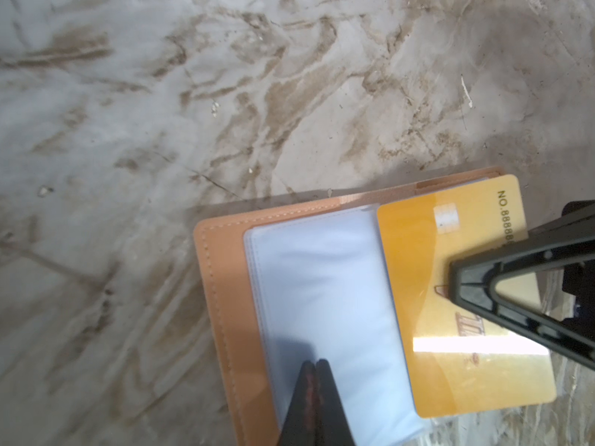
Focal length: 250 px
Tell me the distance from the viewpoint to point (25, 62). ~0.097 meters
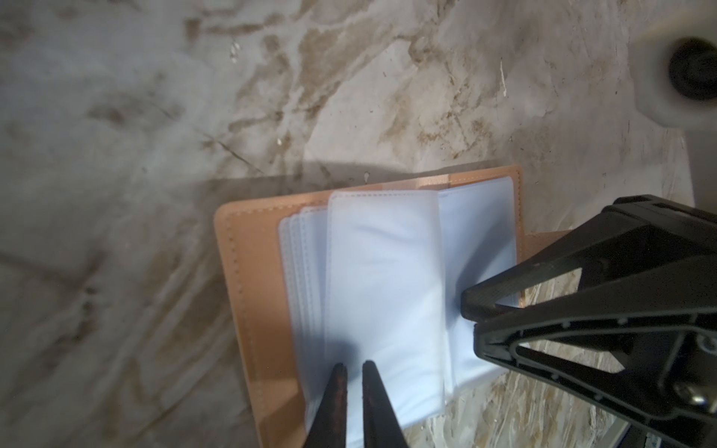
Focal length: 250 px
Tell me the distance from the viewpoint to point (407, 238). ~0.101 meters
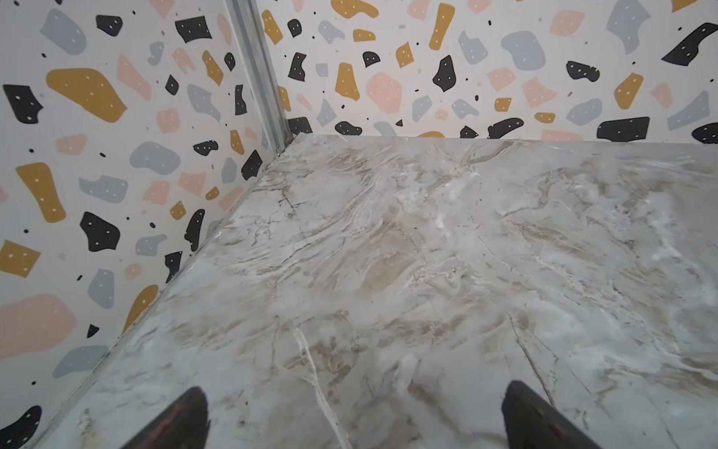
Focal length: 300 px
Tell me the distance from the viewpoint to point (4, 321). ~0.243 meters
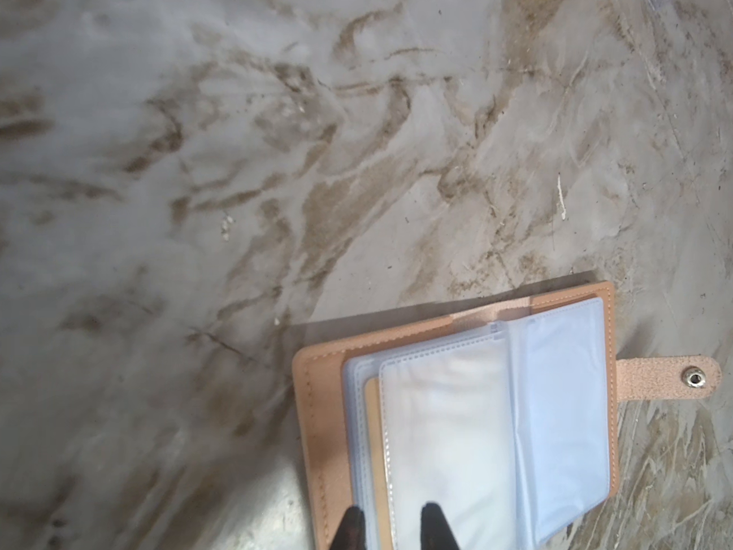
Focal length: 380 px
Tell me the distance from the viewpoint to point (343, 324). ~0.123 meters
